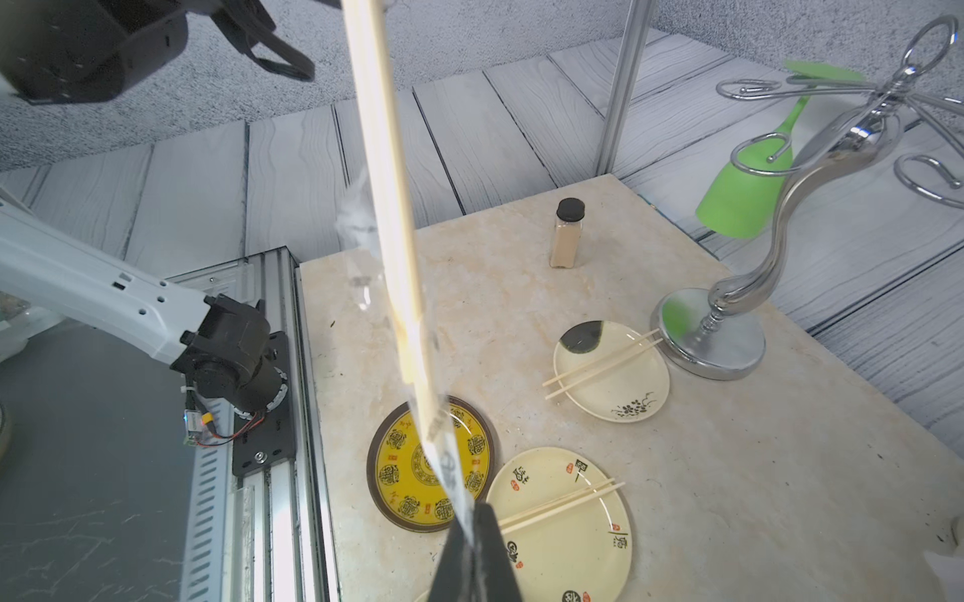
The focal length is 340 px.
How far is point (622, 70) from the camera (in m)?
0.647
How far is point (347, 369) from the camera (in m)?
0.487
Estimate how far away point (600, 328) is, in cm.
49.9
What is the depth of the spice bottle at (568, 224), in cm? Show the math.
Real size ≈ 10.8 cm
Edges: (562, 267), (572, 198)
Apparent size = √((572 − 562)² + (267 − 198)²) = 70 px
Distance = focal length × real size / apparent size = 340 × 10.8 / 70 = 52.5 cm
